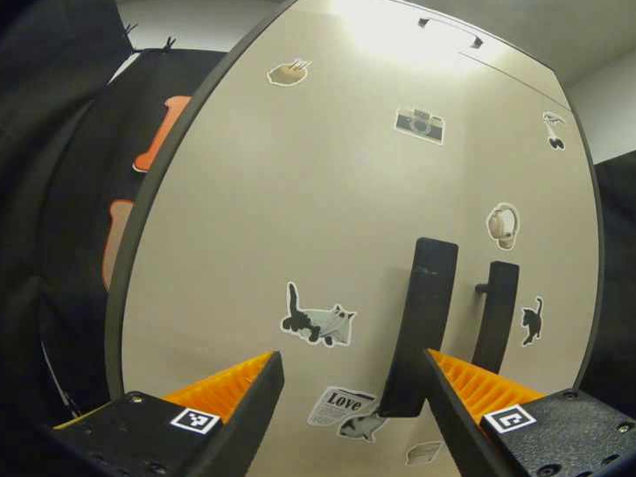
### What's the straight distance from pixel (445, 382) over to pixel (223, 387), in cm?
10.3 cm.

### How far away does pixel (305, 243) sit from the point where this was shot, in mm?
218 mm.

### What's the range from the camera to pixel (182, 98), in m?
0.668 m.

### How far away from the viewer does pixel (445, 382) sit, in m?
0.107 m.

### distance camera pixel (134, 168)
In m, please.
0.613 m.

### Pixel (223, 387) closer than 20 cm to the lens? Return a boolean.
True

